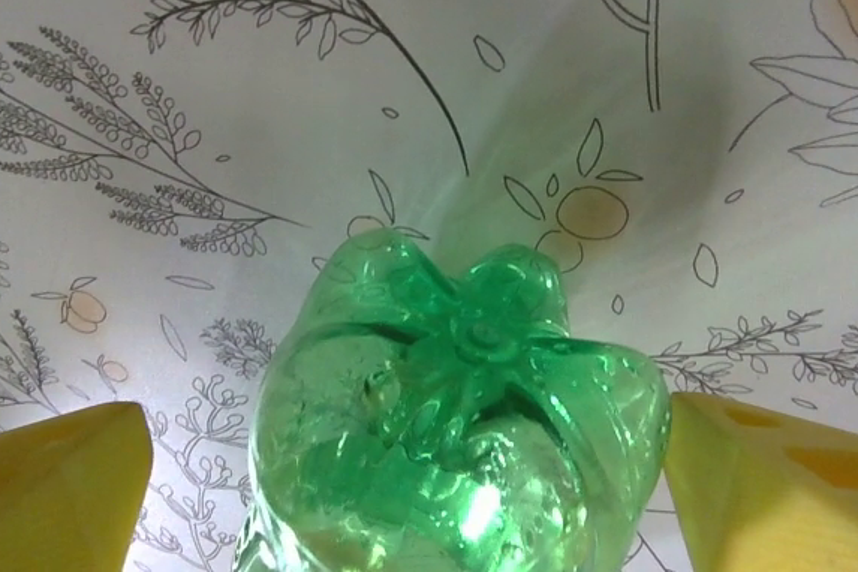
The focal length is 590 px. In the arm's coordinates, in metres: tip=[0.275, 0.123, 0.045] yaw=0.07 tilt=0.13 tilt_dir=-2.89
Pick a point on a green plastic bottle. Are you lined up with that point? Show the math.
Green plastic bottle: pixel (452, 437)
Where the gripper would land: (401, 427)
Gap right in the picture ≈ 0.008 m
Gap up in the picture ≈ 0.013 m
Picture right, in the arm's axes = (cos(yaw), sin(yaw)) = (cos(0.07), sin(0.07)) = (0.998, 0.070)
Picture up, in the arm's axes = (-sin(yaw), cos(yaw)) = (-0.070, 0.998)
Move = gap right × picture right + gap up × picture up = 0.008 × (0.998, 0.070) + 0.013 × (-0.070, 0.998) = (0.007, 0.014) m
Goal = tip + move = (0.275, 0.123) + (0.007, 0.014) = (0.282, 0.137) m
Length of the move = √(0.007² + 0.014²) = 0.016 m
Lined up (within 0.02 m)? 0.016 < 0.02, so yes
